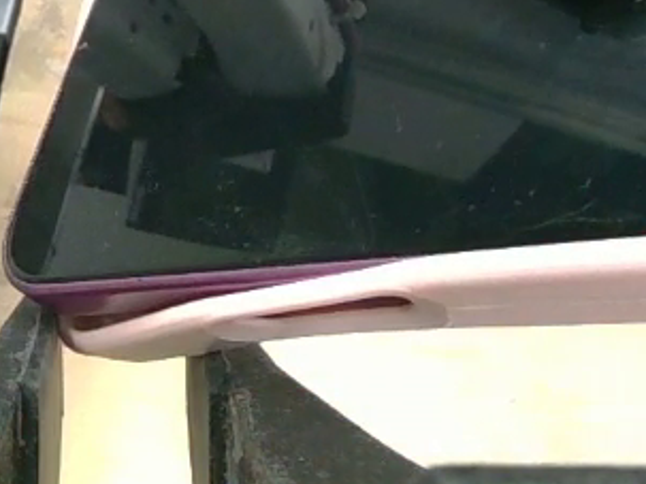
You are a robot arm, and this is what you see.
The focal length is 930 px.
> Say which is more distant from the camera: the spot at pixel <124, 303> or the spot at pixel <474, 261>.
the spot at pixel <124, 303>
> Say which is more distant from the camera: the spot at pixel <173, 395> or the spot at pixel <269, 252>.
the spot at pixel <173, 395>
> Say which is more distant from the camera: the spot at pixel <173, 24> or the spot at pixel <642, 359>.
the spot at pixel <642, 359>
